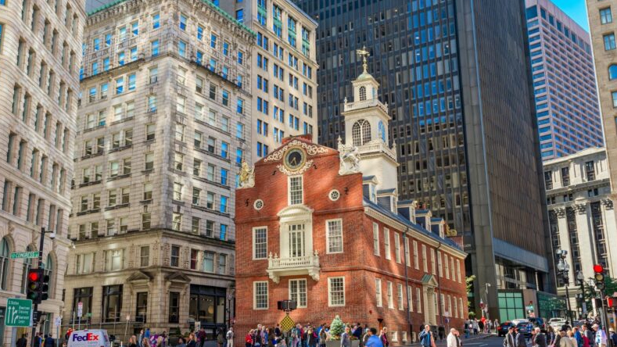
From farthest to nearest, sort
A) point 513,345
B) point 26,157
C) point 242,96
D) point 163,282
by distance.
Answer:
point 242,96 → point 163,282 → point 26,157 → point 513,345

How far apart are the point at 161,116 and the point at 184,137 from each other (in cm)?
323

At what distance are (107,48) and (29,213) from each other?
37.4 meters

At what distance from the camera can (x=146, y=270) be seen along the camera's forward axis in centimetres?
6173

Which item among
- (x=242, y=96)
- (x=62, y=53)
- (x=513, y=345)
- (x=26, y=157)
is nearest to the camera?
(x=513, y=345)

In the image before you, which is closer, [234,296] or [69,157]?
[69,157]

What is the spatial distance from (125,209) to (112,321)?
11.5 meters

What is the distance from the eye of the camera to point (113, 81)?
7158cm

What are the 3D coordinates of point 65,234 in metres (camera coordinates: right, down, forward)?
(-18.14, 4.52, 46.70)

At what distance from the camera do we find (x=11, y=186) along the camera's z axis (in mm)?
37630

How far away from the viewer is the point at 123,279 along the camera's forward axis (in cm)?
6367

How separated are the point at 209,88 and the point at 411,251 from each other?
1186 inches

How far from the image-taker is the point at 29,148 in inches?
1582

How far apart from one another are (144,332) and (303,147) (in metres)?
21.3

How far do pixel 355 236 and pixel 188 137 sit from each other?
27433 mm

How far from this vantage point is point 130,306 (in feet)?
204

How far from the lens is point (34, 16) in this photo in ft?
136

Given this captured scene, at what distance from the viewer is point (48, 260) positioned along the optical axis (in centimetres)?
4357

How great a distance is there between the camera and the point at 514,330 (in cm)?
3100

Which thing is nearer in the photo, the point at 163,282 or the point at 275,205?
the point at 275,205

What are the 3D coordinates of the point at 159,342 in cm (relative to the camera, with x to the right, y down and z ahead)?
(-722, 822, 3057)

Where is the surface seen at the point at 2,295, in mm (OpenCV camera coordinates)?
(-17781, 7117, 36301)

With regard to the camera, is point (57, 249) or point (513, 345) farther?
point (57, 249)
